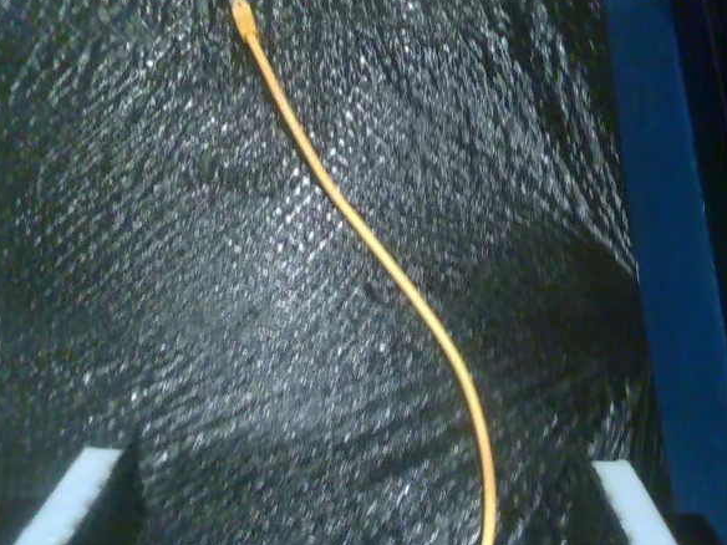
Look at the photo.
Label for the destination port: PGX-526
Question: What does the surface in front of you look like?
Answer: Shiny, wrinkled black sheeting

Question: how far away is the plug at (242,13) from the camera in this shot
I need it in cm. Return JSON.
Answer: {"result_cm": 51.1}

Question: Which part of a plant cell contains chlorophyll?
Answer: The chloroplast

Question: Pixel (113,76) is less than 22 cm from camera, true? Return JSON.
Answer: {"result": false}

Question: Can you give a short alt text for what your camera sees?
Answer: A curving orange-yellow cable lies across glossy black sheeting beside a blue strip.

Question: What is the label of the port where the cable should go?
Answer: PGX-526

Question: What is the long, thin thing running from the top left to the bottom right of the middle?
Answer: An orange-yellow cable

